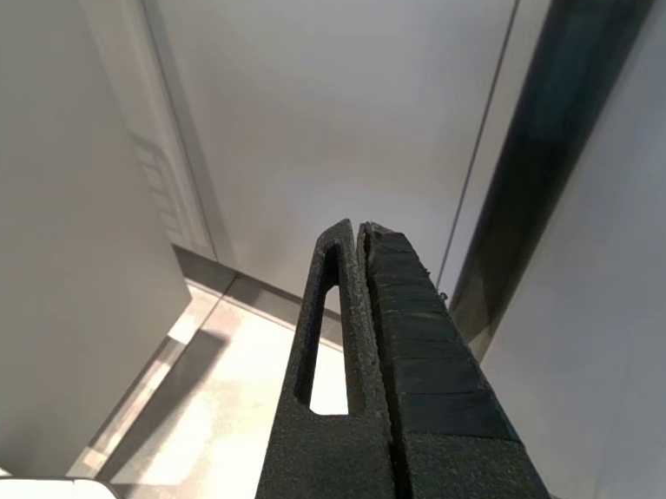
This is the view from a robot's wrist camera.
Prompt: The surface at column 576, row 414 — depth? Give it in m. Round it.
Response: 0.55 meters.

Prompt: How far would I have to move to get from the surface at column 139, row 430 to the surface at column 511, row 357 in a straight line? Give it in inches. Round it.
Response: 21 inches.

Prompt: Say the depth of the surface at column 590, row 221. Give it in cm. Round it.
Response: 37 centimeters.

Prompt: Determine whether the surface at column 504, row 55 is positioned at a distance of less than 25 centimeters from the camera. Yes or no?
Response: No.

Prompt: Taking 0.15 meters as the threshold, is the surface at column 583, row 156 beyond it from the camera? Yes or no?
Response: Yes.

